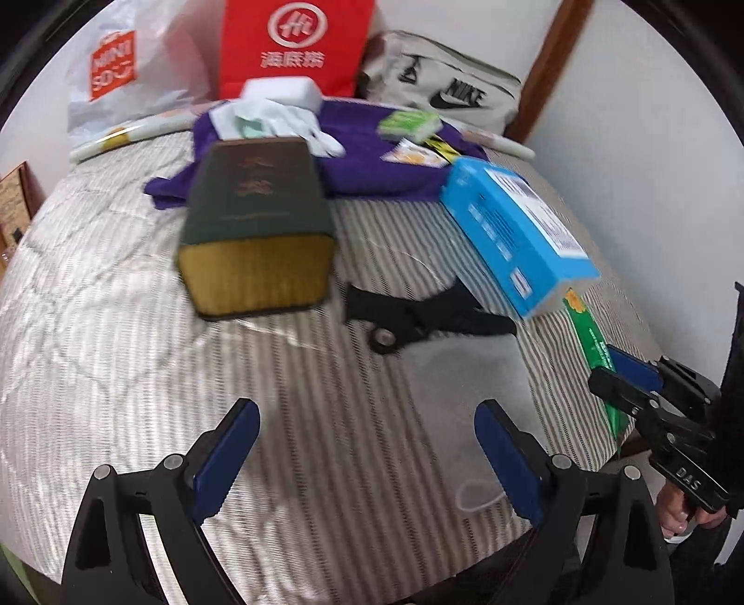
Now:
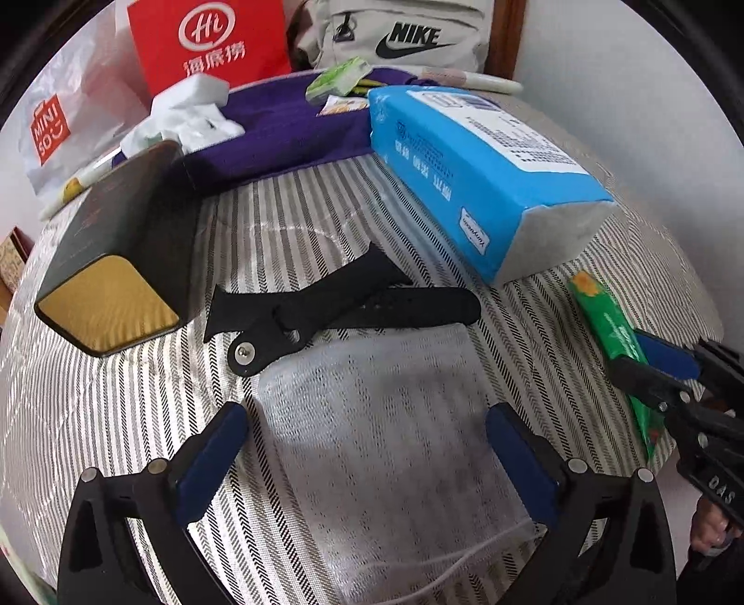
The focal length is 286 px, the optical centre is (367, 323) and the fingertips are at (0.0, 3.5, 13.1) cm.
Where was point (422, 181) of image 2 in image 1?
[485, 240]
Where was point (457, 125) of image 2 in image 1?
[522, 213]
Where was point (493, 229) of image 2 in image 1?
[536, 286]
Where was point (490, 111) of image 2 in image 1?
[534, 199]
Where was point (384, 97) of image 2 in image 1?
[472, 170]
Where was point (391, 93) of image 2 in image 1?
[475, 168]
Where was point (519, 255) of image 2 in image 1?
[547, 302]
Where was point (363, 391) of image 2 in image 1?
[463, 374]
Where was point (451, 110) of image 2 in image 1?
[516, 196]
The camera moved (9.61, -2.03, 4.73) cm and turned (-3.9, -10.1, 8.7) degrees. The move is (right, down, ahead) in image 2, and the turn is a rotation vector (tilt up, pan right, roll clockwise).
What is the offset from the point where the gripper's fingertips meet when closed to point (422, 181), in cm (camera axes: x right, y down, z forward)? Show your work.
In image 1: (485, 240)
Lens distortion: too large to triangulate
Depth by eye ≈ 15.3 cm
Right of the camera ≈ 3.3 cm
Down from the camera ≈ -8.4 cm
Offset = (right, down, depth) − fingertips = (3.3, -8.4, 15.3) − (0.0, 3.5, 13.1) = (3.3, -11.9, 2.2) cm
Between the fingers? no
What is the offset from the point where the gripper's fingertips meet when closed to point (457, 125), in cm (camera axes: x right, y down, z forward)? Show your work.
In image 1: (522, 213)
Lens distortion: too large to triangulate
Depth by eye ≈ 11.8 cm
Right of the camera ≈ 4.7 cm
Down from the camera ≈ -10.4 cm
Offset = (right, down, depth) − fingertips = (4.7, -10.4, 11.8) − (0.0, 3.5, 13.1) = (4.7, -13.9, -1.3) cm
Between the fingers? no
